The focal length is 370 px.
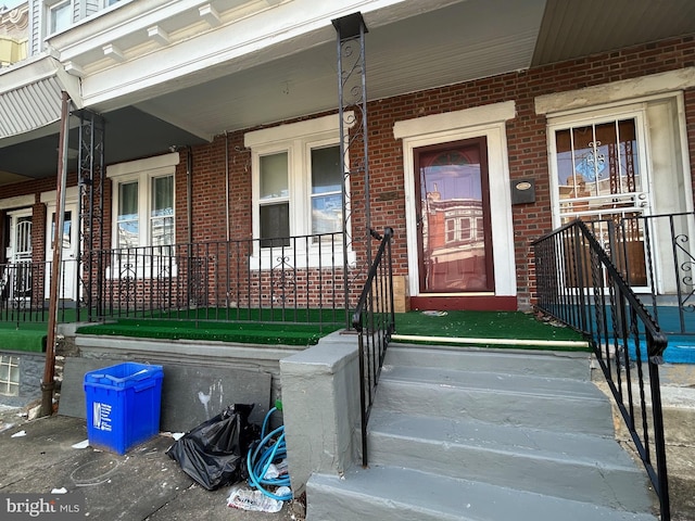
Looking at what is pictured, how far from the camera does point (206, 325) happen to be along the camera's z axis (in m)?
3.81

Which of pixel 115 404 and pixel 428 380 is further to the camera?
pixel 115 404

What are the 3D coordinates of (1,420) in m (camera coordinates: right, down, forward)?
(-3.53, 1.64, 3.74)

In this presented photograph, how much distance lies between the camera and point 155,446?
9.79ft

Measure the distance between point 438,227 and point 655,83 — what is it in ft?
8.77

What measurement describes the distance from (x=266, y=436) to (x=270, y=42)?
3.27 meters

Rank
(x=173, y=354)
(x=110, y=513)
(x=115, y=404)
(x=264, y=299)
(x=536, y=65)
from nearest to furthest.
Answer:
(x=110, y=513)
(x=115, y=404)
(x=173, y=354)
(x=536, y=65)
(x=264, y=299)

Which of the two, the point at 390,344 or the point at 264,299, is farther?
the point at 264,299

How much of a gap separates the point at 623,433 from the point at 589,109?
3.65 meters

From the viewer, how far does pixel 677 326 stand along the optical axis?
289cm

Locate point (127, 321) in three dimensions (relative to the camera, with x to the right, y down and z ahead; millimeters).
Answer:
(-2553, 712, 4254)

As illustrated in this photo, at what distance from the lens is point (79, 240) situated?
4434 mm

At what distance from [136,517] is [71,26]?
15.5ft

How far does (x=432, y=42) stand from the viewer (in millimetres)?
3770

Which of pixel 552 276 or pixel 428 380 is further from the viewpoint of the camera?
pixel 552 276

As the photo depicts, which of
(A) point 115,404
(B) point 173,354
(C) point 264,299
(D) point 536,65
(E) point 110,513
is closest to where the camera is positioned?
(E) point 110,513

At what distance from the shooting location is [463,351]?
8.66 feet

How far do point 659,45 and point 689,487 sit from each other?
4.29 metres

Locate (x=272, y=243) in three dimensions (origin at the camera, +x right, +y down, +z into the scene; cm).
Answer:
(-109, -24, 529)

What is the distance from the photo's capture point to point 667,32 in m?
3.72

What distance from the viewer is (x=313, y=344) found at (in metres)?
2.94

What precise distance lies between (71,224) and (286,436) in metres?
7.84

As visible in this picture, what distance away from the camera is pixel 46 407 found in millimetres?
3791
